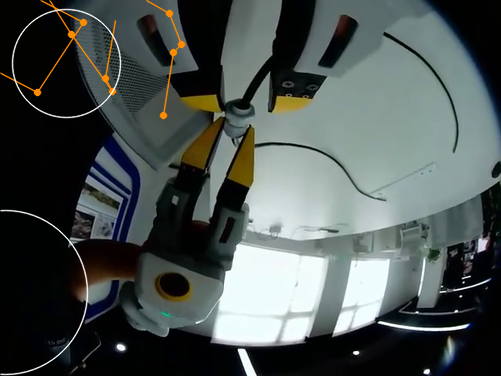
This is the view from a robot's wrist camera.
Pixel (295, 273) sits 2.47 m from the camera.
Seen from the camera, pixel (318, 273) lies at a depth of 2.57 m.
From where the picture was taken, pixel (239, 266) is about 2.28 m away.
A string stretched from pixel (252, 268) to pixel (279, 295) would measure 0.69 m.
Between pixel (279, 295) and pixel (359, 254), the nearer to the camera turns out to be pixel (279, 295).
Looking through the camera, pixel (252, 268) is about 2.32 m away.
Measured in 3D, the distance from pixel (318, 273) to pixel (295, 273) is 0.51 m.
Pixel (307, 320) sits 2.21 m from the camera.
